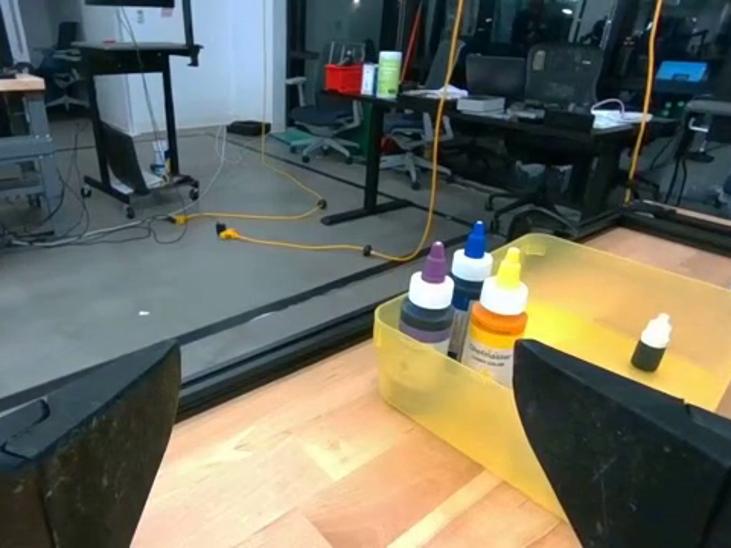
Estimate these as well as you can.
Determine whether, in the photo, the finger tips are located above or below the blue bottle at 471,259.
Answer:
The finger tips appear below the blue bottle at 471,259 in the photo.
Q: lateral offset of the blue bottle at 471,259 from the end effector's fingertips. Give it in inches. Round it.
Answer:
4 in right or so.
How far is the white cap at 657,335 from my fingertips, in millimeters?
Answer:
I'd put it at 371 mm.
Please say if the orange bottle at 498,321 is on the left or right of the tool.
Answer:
Right for the orange bottle at 498,321.
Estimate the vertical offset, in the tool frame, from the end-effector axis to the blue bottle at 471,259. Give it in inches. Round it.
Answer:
The TCP, moving up or down in the end effector's frame to center on the blue bottle at 471,259, needs to go 2 in down.
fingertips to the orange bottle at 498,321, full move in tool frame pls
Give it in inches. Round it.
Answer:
Shift 4 in right, 3 in down and 7 in forward.
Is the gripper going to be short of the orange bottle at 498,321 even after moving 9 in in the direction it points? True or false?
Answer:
false
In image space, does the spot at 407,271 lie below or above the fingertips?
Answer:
The spot at 407,271 appears above the fingertips in the 2D image.
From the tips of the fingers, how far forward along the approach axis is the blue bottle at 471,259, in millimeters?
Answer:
That'd be 233 mm.
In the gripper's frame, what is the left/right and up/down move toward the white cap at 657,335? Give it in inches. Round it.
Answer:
To line the gripper up with the white cap at 657,335 in its own frame, it should move 10 in right and 4 in down.
